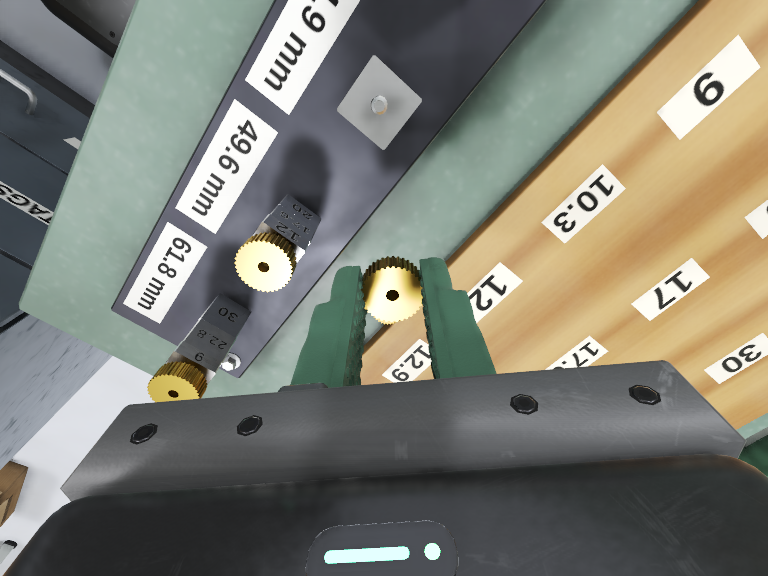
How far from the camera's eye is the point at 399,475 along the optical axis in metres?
0.060

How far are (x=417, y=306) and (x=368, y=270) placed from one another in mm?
25

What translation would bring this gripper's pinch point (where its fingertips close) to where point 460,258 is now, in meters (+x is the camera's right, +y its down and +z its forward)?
(0.045, -0.017, 0.081)

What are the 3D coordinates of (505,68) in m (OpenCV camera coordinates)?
(0.065, -0.117, 0.204)

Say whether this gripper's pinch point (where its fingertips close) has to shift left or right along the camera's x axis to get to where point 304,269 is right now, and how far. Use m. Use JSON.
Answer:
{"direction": "left", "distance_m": 0.054}

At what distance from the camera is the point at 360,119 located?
0.498ft

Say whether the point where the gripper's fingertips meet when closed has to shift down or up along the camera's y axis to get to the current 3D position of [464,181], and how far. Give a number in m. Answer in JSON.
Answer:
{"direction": "up", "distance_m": 0.063}

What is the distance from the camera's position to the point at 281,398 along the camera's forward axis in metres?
0.077

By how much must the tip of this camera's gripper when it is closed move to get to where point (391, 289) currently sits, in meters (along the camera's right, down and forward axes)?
(0.000, 0.003, -0.010)

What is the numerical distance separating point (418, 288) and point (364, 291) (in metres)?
0.022

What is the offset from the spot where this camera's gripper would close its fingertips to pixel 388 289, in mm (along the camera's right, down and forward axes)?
(-2, 3, -10)

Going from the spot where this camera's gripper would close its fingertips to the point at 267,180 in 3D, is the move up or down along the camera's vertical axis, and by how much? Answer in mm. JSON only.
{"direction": "up", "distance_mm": 59}

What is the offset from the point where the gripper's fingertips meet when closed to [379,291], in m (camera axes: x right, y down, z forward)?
(-0.005, 0.004, -0.009)

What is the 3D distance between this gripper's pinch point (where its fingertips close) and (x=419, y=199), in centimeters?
9.4

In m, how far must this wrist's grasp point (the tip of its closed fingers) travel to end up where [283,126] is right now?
0.109

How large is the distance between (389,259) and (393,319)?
25 millimetres

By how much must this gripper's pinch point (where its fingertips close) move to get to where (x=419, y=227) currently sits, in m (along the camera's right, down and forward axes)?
(0.019, -0.037, 0.084)

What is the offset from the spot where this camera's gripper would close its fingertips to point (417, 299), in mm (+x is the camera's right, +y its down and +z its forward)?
(10, 7, -8)

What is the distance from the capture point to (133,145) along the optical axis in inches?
8.87

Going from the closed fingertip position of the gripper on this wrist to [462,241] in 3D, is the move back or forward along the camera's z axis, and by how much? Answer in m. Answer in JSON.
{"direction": "forward", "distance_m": 0.088}
